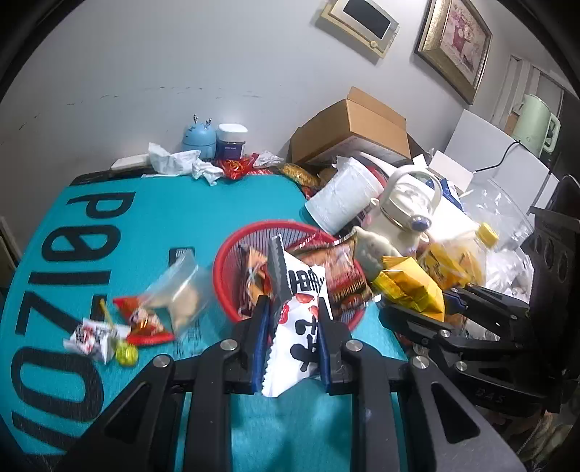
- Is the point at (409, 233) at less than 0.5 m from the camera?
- Yes.
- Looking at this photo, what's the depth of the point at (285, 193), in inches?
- It's about 18.3 in away.
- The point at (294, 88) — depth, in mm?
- Close to 473 mm.
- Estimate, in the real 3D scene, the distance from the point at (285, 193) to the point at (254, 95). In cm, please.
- My estimate is 27.0 cm.
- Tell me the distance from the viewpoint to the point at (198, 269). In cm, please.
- 22.8 cm.
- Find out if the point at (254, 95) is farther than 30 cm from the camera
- Yes.
